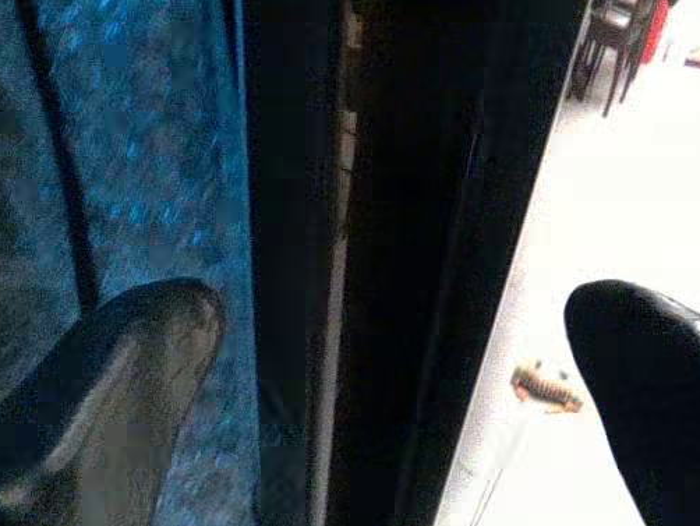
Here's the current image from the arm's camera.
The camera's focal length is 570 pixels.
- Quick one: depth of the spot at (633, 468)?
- About 8.1 cm.
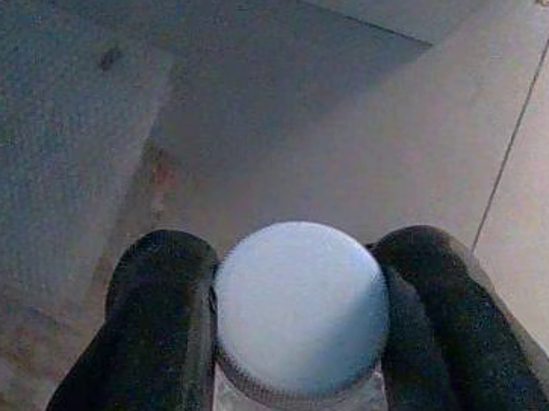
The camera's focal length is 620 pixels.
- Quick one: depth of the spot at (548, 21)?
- About 63.1 cm.
